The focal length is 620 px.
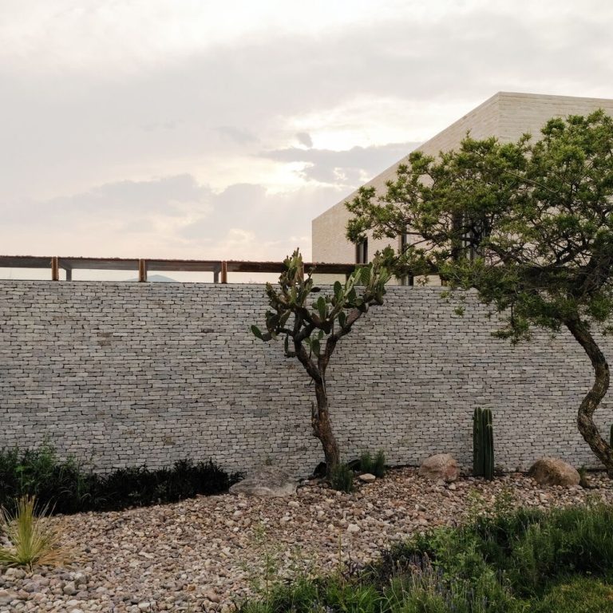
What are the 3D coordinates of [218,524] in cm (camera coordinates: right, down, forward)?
(-122, 301, 863)

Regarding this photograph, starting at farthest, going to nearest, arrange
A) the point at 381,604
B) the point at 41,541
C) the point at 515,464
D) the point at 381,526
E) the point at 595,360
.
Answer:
the point at 515,464 > the point at 595,360 > the point at 381,526 > the point at 41,541 > the point at 381,604

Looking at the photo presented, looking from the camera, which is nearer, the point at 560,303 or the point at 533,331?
the point at 560,303

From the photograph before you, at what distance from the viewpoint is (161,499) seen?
9.87 meters

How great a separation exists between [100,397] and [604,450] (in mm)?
8590

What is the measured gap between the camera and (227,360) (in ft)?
36.7

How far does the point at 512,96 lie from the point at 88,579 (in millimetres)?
12396

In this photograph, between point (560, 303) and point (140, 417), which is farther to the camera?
point (140, 417)

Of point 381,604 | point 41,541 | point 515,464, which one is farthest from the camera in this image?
point 515,464

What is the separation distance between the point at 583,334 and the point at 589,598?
531 cm

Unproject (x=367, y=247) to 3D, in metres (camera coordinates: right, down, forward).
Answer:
(2.11, -2.06, 21.53)

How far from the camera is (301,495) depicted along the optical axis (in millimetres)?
9828

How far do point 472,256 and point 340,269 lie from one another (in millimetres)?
2808

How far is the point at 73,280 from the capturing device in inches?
426

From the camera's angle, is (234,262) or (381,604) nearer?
(381,604)

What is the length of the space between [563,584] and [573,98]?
11.8 m

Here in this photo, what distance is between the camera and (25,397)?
1065cm

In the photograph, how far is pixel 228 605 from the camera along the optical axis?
6.07m

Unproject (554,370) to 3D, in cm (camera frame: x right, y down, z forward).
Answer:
(491, 127, 1234)

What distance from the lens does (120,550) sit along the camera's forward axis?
7781 mm

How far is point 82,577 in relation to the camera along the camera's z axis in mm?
6777

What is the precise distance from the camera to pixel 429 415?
11.8 metres

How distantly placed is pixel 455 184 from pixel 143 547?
8.00m
